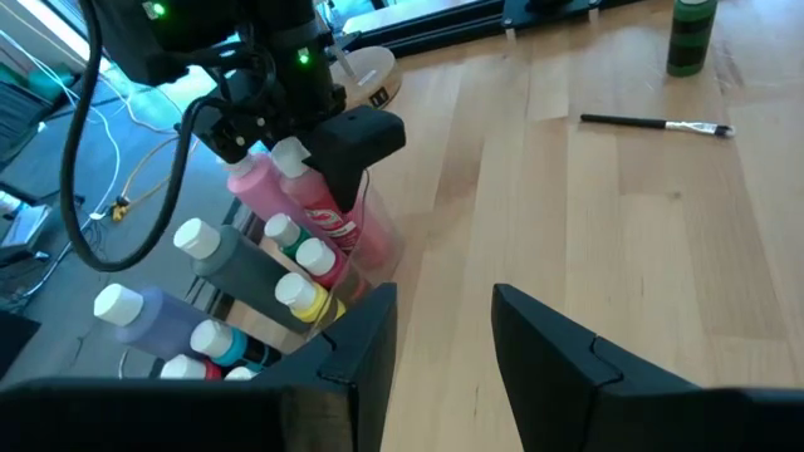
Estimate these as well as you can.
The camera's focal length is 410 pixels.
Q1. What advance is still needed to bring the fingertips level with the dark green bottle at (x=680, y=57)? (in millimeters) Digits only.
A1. 348

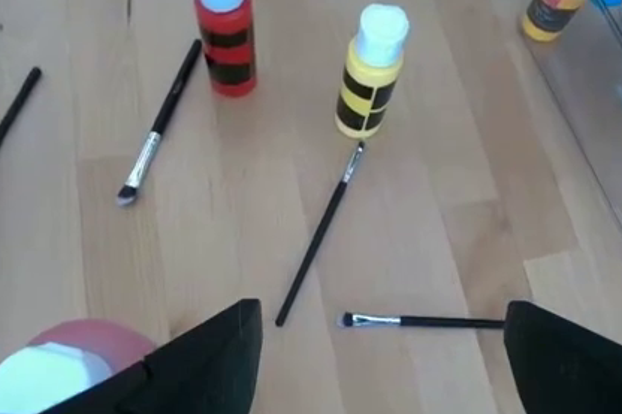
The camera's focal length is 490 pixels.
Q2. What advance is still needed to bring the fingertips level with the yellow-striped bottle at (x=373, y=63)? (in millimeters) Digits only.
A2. 196

